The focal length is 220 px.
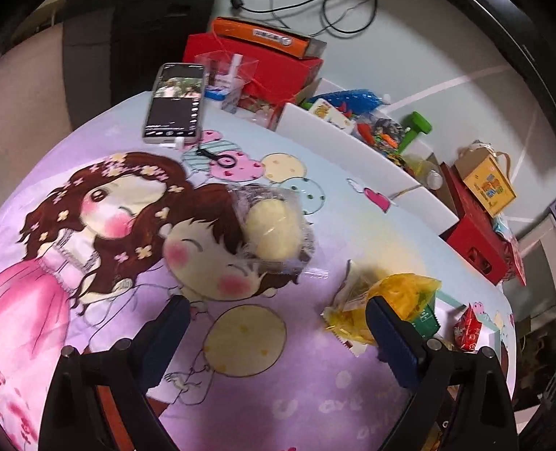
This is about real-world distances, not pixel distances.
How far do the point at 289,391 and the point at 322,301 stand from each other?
9.1 cm

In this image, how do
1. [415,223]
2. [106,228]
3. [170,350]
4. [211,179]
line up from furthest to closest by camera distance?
[415,223] → [211,179] → [106,228] → [170,350]

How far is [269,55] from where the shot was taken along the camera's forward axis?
373 millimetres

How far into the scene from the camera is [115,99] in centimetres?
33.1

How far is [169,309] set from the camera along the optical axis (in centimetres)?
8.6

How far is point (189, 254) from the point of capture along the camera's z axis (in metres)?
0.18

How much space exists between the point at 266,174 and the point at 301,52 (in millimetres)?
320

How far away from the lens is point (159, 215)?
7.31 inches

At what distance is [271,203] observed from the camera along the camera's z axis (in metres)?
0.19

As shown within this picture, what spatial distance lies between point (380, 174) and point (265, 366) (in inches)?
13.76

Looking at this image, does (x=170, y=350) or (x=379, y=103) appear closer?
(x=170, y=350)

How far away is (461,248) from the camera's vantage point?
410 mm

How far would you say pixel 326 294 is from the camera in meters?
0.21

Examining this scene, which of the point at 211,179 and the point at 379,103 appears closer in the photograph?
the point at 211,179

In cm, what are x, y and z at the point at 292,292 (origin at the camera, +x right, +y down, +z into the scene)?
(1.3, 6.1, 19.7)

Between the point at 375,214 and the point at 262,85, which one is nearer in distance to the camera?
the point at 375,214

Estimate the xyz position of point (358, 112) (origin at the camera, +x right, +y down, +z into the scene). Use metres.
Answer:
(0.211, -0.301, 0.508)

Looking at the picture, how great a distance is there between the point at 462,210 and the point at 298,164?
0.42m

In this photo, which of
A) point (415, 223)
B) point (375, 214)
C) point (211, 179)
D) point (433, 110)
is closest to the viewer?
point (211, 179)

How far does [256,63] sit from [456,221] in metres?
0.53

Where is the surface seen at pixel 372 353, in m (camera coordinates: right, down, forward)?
(0.097, 0.129, 0.186)

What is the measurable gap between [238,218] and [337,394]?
188 mm

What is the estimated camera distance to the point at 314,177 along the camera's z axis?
0.976 feet
